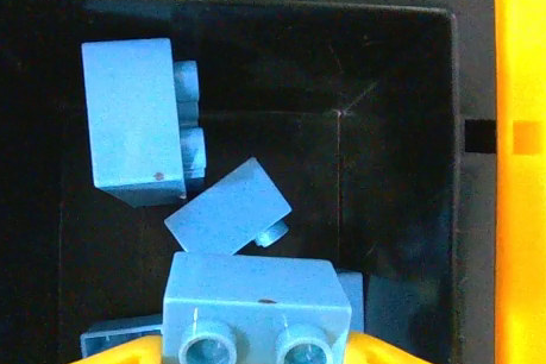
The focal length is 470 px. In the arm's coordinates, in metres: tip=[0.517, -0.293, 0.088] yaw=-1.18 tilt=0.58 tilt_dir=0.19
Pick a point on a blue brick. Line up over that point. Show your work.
Blue brick: at (257, 305)
Spot straight below the gripper: (249, 362)
Error right in the image ~ -0.001 m
Error up in the image ~ 0.014 m
Image right, in the arm's axes = (cos(yaw), sin(yaw)) = (cos(-1.18), sin(-1.18)) = (0.381, -0.925)
Image up, in the arm's axes = (-sin(yaw), cos(yaw)) = (0.925, 0.381)
Move = error right * image right + error up * image up = -0.001 * (0.381, -0.925) + 0.014 * (0.925, 0.381) = (0.013, 0.006) m
Target = tip + move = (0.517, -0.293) + (0.013, 0.006) = (0.530, -0.287) m
Length of the move = sqrt(0.013**2 + 0.006**2) = 0.014 m
Lined up to begin with (within 0.02 m)? 0.014 < 0.02, so yes
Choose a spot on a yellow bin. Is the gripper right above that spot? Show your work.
Yellow bin: at (531, 172)
Spot straight below the gripper: (249, 362)
Error right in the image ~ 0.056 m
Error up in the image ~ 0.040 m
Image right, in the arm's axes = (cos(yaw), sin(yaw)) = (cos(-1.18), sin(-1.18)) = (0.381, -0.925)
Image up, in the arm's axes = (-sin(yaw), cos(yaw)) = (0.925, 0.381)
Move = error right * image right + error up * image up = 0.056 * (0.381, -0.925) + 0.040 * (0.925, 0.381) = (0.058, -0.037) m
Target = tip + move = (0.517, -0.293) + (0.058, -0.037) = (0.575, -0.330) m
Length of the move = sqrt(0.058**2 + (-0.037)**2) = 0.069 m
Lined up (within 0.02 m)? 0.069 >= 0.02, so no
